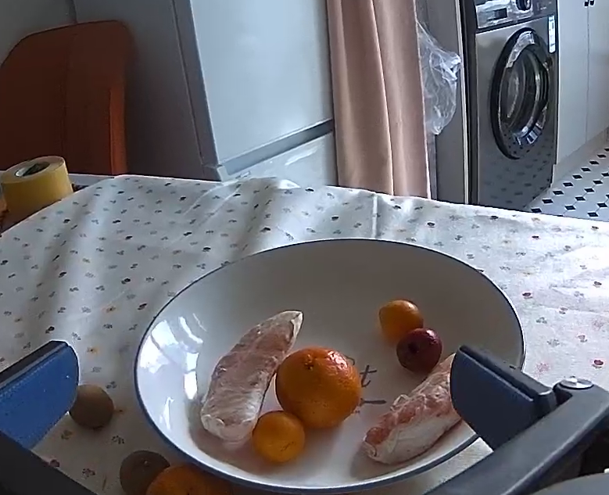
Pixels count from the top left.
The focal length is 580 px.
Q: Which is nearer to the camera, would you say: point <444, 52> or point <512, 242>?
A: point <512, 242>
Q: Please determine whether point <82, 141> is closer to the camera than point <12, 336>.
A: no
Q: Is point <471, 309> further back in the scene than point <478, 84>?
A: no
